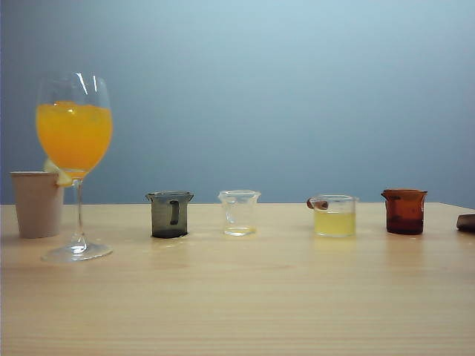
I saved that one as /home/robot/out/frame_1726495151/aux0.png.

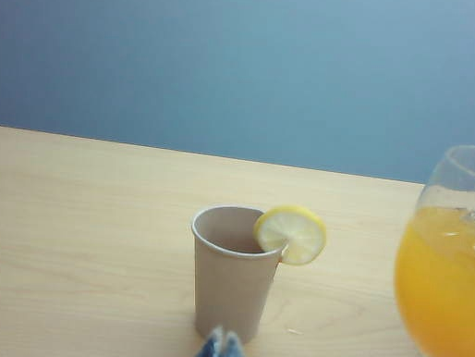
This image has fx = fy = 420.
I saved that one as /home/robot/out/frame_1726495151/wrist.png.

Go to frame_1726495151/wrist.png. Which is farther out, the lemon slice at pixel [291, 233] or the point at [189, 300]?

the point at [189, 300]

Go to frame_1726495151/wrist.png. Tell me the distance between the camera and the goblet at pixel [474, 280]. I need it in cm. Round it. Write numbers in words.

sixteen centimetres

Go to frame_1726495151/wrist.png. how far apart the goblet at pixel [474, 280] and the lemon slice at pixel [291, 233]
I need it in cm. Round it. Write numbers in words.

fifteen centimetres

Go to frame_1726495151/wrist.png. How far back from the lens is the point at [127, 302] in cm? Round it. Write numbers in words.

thirty-seven centimetres

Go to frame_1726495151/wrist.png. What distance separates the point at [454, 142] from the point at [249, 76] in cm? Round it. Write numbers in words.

thirty-seven centimetres

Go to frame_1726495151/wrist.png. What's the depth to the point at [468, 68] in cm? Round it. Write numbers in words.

sixty-six centimetres

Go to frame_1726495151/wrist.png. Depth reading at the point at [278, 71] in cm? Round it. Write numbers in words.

sixty-nine centimetres

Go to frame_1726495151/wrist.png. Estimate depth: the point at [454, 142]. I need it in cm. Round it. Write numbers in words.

seventy-one centimetres

